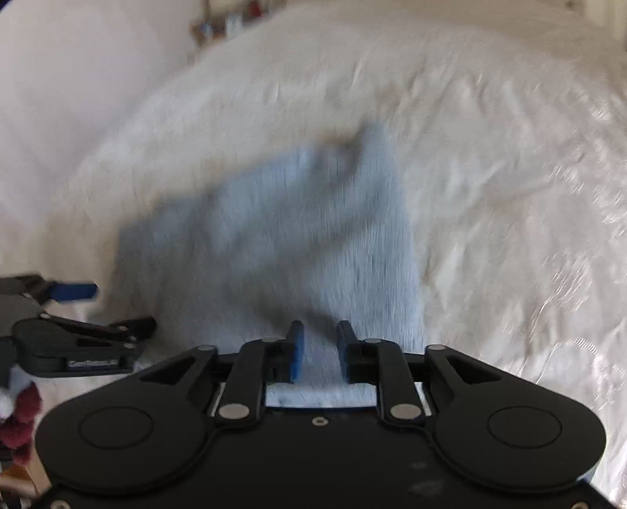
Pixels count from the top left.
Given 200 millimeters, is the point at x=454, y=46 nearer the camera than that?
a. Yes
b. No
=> b
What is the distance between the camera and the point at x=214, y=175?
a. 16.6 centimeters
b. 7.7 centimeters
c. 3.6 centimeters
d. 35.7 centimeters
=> d
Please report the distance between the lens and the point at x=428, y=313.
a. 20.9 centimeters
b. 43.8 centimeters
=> a
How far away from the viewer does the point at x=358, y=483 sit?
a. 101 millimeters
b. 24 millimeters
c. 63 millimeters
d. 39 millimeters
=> d
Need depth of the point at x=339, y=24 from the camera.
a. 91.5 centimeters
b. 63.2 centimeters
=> b
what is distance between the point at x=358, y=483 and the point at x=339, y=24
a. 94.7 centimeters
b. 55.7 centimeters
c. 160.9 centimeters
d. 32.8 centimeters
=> a
